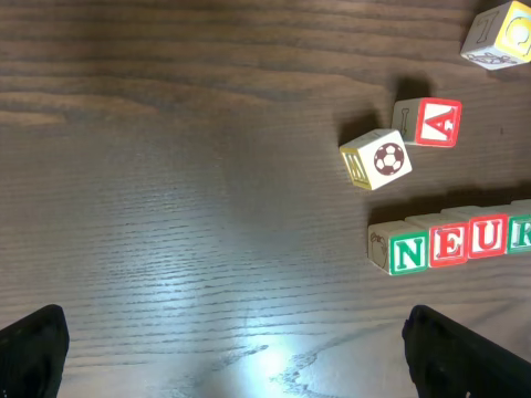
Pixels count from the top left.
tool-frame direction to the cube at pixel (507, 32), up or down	Up.
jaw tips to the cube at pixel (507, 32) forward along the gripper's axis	18 centimetres.
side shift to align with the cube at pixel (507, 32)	18 centimetres right.
